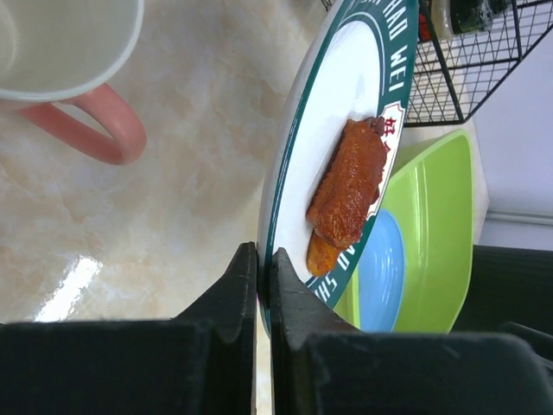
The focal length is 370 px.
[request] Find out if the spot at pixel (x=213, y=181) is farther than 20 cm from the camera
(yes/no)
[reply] yes
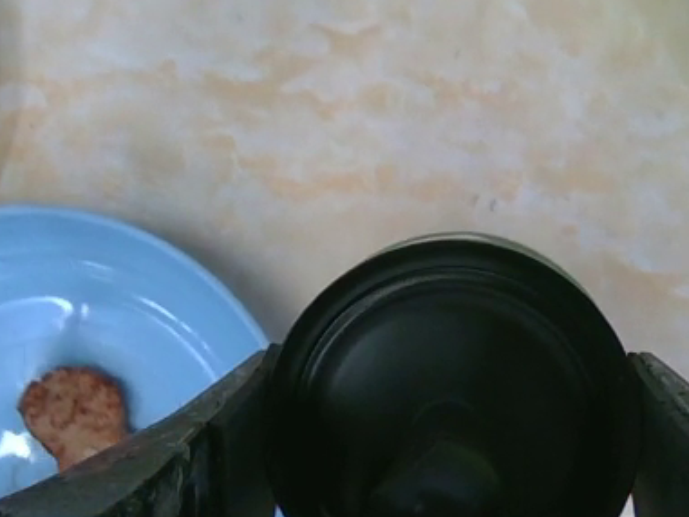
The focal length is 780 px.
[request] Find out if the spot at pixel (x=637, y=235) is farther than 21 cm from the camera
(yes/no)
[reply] yes
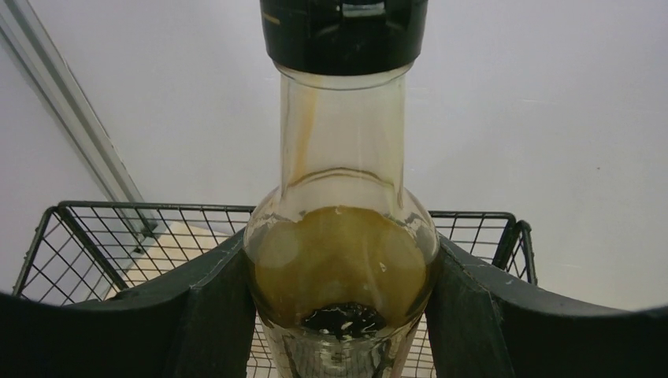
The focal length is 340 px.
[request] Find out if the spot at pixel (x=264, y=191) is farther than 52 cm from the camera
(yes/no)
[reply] no
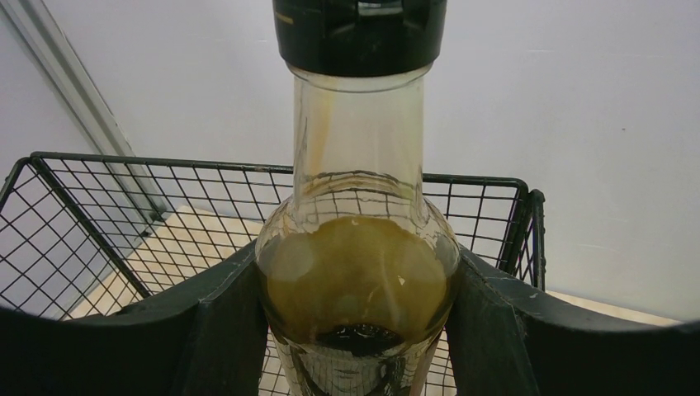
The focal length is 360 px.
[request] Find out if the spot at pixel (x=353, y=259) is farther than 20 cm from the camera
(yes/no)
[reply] no
